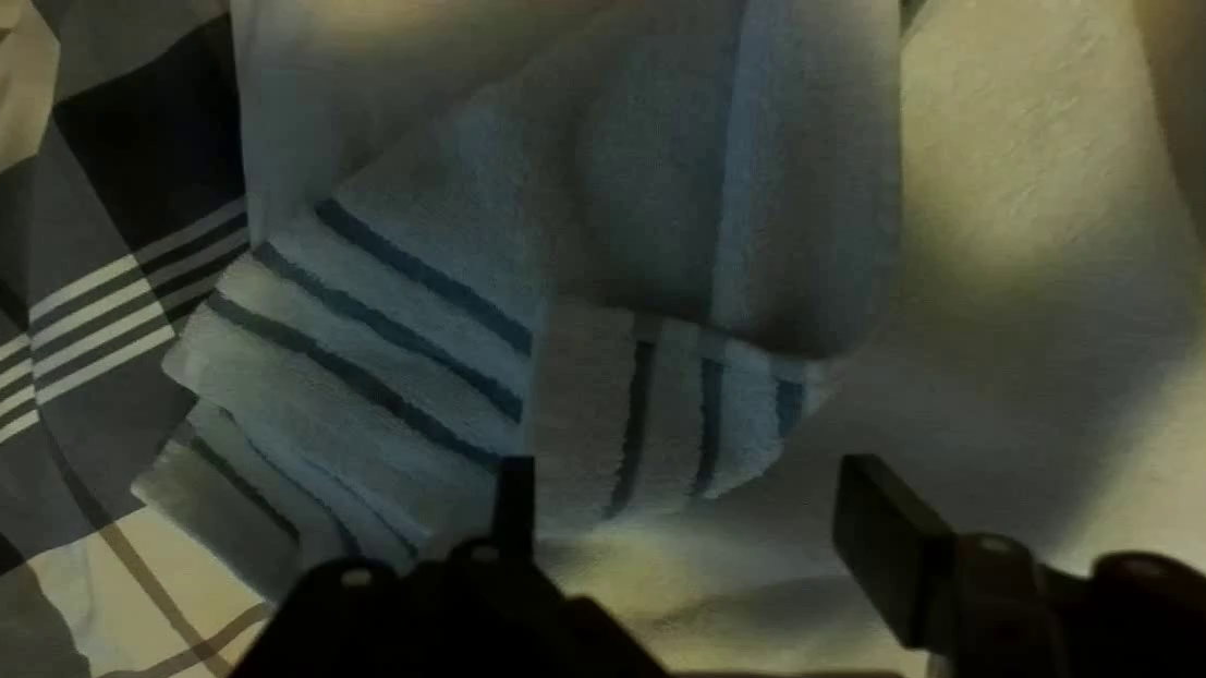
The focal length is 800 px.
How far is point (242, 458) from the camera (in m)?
0.310
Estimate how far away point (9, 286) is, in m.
0.330
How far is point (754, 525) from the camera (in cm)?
25.5
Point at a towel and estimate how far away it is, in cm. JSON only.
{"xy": [571, 290], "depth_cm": 23.5}
